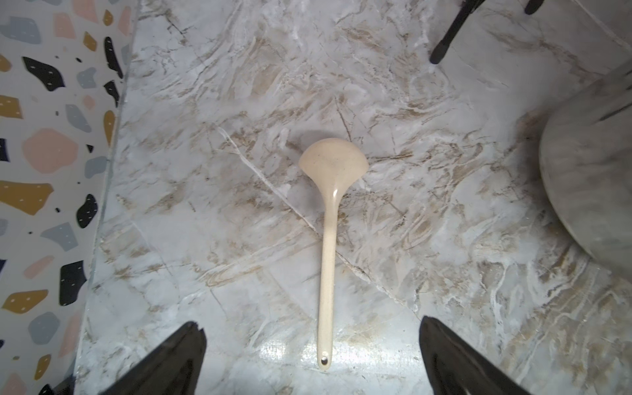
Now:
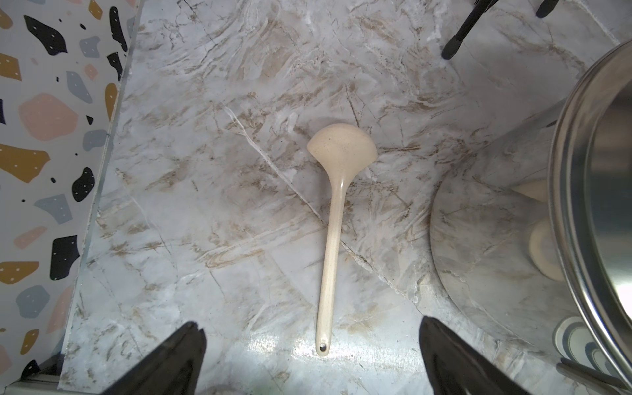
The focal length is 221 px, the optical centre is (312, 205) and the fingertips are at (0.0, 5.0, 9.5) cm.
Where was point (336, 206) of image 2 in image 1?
[329, 221]
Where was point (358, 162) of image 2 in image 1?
[348, 176]
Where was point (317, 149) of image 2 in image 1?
[307, 166]
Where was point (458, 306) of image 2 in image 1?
[458, 312]
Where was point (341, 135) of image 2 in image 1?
[330, 151]
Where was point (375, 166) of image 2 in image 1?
[368, 176]
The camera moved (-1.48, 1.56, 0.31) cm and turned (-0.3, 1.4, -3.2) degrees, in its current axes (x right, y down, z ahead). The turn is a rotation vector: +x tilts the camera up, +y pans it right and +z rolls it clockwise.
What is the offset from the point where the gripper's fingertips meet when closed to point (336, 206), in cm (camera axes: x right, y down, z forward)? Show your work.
In image 1: (329, 221)
Lens distortion: small, but non-square pixels can throw off triangulation
Estimated depth: about 25.6 cm
Right of the camera = (x - centre x) * depth / focal length = (336 - 312) * 25.6 / 221 = 2.8 cm
Down from the camera = (y - centre y) * depth / focal length = (206 - 205) * 25.6 / 221 = 0.1 cm
From the fingertips = (right, down, depth) - fingertips = (2.8, 0.1, 25.6) - (0.0, 5.0, 9.5) = (2.8, -4.9, 16.1) cm
Between the fingers? no
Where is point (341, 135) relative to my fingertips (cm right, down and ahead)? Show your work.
In image 1: (330, 151)
Lens distortion: small, but non-square pixels can throw off triangulation
Estimated depth: about 24.9 cm
Right of the camera: about 3.3 cm
Down from the camera: about -7.4 cm
From the fingertips = (right, down, depth) - fingertips = (3.3, -7.4, 24.9) - (0.0, 5.0, 9.5) = (3.3, -12.4, 15.4) cm
Between the fingers? no
